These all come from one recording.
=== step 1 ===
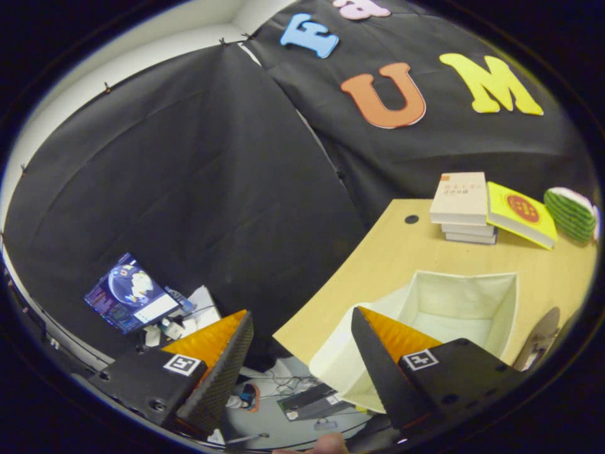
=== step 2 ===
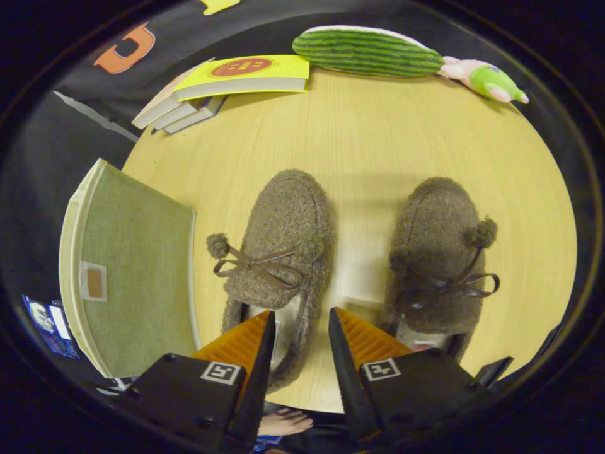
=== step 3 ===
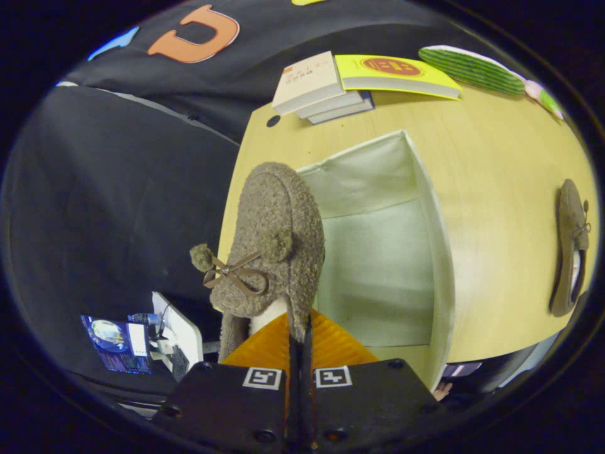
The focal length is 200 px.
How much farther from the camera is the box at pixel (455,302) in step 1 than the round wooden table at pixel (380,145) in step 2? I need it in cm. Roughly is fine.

5

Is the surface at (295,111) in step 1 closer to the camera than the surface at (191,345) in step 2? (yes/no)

no

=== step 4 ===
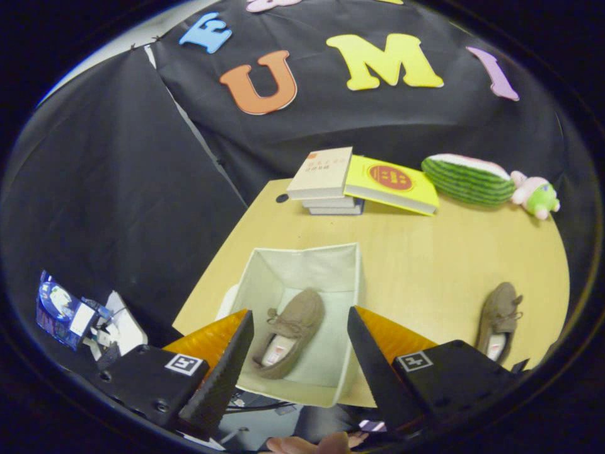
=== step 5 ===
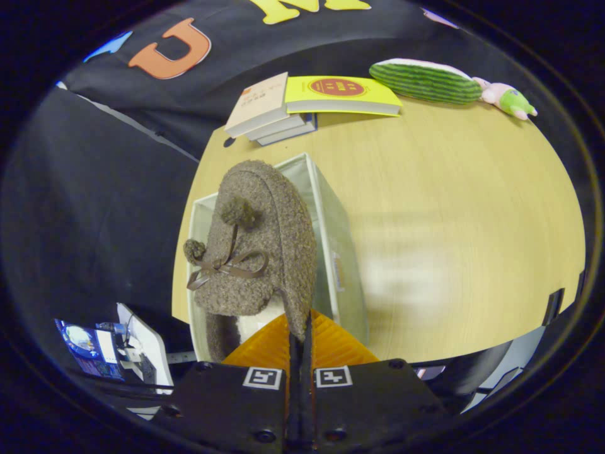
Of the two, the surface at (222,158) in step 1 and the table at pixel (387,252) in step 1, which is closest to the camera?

table at pixel (387,252) in step 1

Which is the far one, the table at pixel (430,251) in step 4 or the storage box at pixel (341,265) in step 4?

table

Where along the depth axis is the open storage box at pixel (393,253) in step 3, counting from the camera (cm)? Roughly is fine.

30

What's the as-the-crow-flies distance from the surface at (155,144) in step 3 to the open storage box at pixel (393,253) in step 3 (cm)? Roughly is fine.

99

